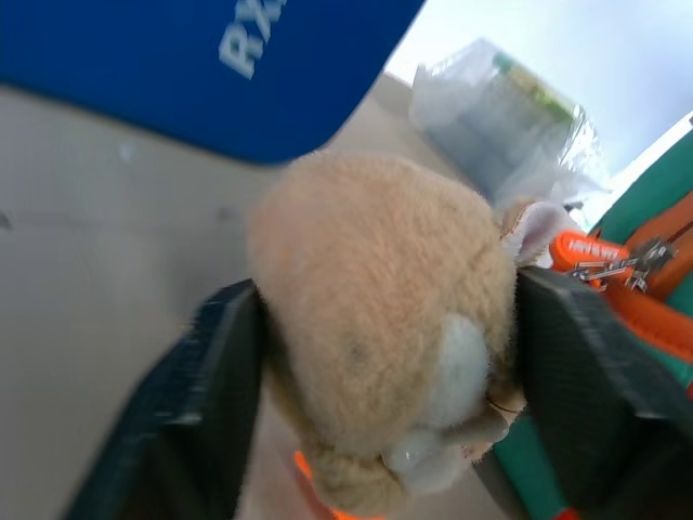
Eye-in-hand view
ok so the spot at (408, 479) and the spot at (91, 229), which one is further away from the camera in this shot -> That's the spot at (91, 229).
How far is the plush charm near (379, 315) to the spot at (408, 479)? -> Somewhere around 3.7 centimeters.
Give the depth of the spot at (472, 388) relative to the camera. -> Approximately 7.9 centimeters.
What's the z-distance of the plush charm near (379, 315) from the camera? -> 7.4 centimeters.
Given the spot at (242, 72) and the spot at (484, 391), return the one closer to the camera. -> The spot at (484, 391) is closest.
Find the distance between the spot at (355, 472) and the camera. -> Approximately 8.3 centimeters.
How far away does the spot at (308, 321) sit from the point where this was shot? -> The spot at (308, 321) sits about 7.9 centimeters away.
